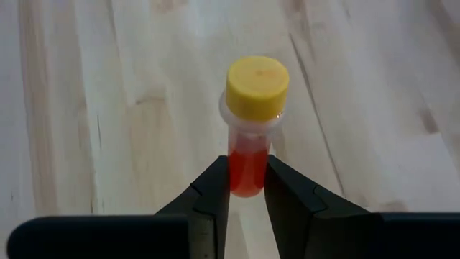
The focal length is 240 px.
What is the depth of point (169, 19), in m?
0.25
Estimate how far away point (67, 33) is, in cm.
26.8
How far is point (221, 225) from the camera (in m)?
0.07
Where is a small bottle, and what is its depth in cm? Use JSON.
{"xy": [253, 98], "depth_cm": 5.6}
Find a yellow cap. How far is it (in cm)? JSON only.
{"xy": [257, 75], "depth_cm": 5.8}
